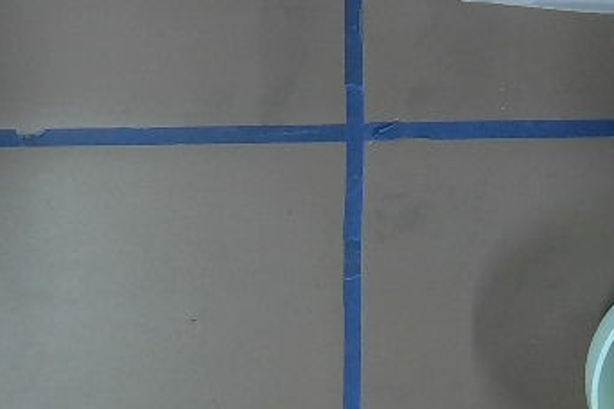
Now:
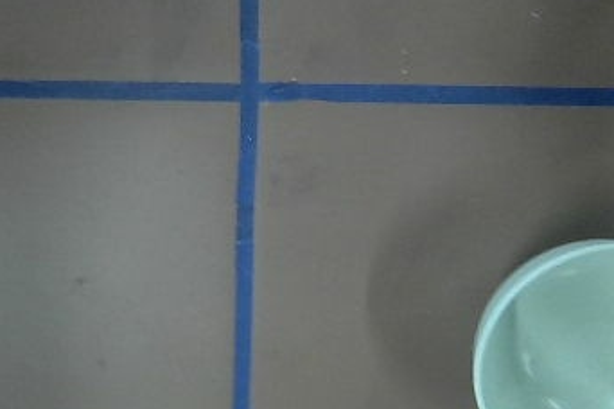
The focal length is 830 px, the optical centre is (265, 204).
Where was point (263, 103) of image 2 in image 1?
[367, 142]
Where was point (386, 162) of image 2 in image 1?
[489, 195]
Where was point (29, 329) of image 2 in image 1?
[143, 370]
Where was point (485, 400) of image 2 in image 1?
out of view
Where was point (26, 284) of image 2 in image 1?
[140, 325]
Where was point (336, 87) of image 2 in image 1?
[439, 124]
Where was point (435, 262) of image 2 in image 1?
[538, 292]
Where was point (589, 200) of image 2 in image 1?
out of view
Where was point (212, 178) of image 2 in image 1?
[321, 216]
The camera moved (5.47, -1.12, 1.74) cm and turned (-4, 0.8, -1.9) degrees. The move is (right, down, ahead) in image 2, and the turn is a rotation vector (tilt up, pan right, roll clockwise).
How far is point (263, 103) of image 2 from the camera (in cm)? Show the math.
In image 1: (367, 142)
Lens distortion: small
With the camera's turn undone = (367, 142) rotated by (4, -0.8, 1.9) degrees = (359, 87)
Disparity in x = 359 - 263 = 96 px
Pixels from centre = 359 - 265 = 94 px
Depth = (focal length · move right - pixels from centre · move ahead) / disparity = (830 · 5.47 - 94 · 1.74) / 96 = (4540.1 - 163.56) / 96 = 4376.54 / 96 = 45.6 cm
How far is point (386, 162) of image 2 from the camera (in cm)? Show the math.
In image 1: (489, 195)
Lens distortion: small
With the camera's turn undone = (489, 195) rotated by (4, -0.8, 1.9) degrees = (478, 144)
Disparity in x = 478 - 386 = 92 px
Pixels from centre = 478 - 265 = 213 px
Depth = (focal length · move right - pixels from centre · move ahead) / disparity = (830 · 5.47 - 213 · 1.74) / 92 = (4540.1 - 370.62) / 92 = 4169.48 / 92 = 45.3 cm
